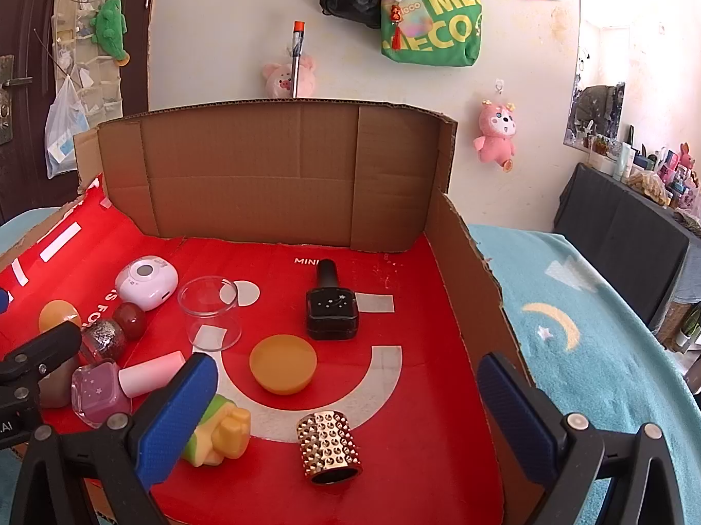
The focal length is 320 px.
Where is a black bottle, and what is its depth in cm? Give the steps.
Position in the image: (331, 306)
Endpoints: (305, 300), (355, 299)
Size in pixels = √((355 - 305)² + (300 - 299)²) = 50 px
Actual size ≈ 3.4 cm
Depth = focal length × actual size / size in pixels = 320 × 3.4 / 50 = 21.8 cm
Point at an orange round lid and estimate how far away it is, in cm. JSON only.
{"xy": [284, 365], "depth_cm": 16.5}
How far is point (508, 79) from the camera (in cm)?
90.7
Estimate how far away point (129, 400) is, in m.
0.136
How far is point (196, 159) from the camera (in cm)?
26.2
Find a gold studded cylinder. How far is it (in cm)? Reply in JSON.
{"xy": [329, 448], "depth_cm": 11.9}
